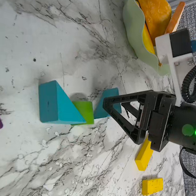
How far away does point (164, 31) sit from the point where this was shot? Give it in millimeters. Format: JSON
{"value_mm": 373}
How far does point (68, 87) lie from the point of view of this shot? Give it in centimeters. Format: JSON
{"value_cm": 25.5}
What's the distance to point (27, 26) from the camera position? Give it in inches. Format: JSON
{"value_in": 9.0}
